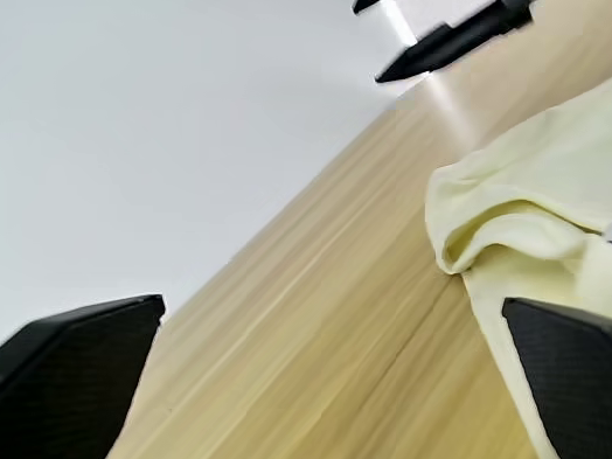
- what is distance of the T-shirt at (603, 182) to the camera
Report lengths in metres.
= 0.19
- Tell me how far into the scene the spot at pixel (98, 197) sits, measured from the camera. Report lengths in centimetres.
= 58
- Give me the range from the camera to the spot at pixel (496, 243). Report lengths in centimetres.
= 19
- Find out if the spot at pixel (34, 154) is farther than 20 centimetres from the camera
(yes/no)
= yes
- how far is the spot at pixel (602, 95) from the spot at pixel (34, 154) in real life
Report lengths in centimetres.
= 68
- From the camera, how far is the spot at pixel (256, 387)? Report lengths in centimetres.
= 27
